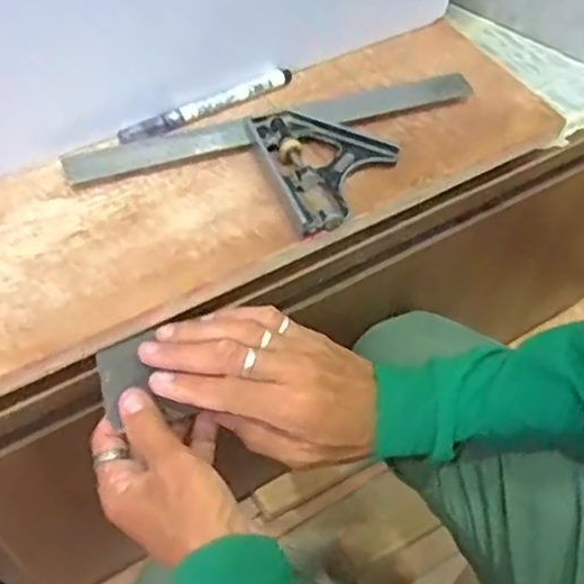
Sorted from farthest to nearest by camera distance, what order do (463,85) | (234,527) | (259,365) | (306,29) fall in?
(306,29) → (463,85) → (259,365) → (234,527)

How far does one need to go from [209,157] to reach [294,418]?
195 millimetres

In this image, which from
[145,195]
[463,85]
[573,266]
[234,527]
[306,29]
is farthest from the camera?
[573,266]

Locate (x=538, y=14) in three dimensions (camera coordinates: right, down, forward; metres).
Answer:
(0.222, -0.248, 0.657)

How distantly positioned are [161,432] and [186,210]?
6.05 inches

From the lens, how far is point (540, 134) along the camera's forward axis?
1.784 feet

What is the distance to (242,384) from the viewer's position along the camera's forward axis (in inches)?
16.12

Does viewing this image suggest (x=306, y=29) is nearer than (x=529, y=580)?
No

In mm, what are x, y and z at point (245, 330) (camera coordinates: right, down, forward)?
(-28, 24, 425)

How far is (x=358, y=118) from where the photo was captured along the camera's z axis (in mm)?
532

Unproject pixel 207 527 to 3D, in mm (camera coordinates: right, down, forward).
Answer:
(-44, 122, 358)

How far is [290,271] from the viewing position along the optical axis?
47.7cm

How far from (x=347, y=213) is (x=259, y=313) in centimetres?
8.9

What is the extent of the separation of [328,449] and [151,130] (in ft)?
0.817

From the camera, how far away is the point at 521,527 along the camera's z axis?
0.496 meters

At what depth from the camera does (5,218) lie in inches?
18.13

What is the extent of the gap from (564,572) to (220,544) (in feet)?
0.892

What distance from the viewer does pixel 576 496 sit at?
47.4 centimetres

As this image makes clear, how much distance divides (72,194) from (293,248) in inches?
5.89

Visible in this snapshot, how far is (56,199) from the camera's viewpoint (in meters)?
0.470

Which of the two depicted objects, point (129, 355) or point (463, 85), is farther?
point (463, 85)

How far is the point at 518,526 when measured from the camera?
0.497 meters
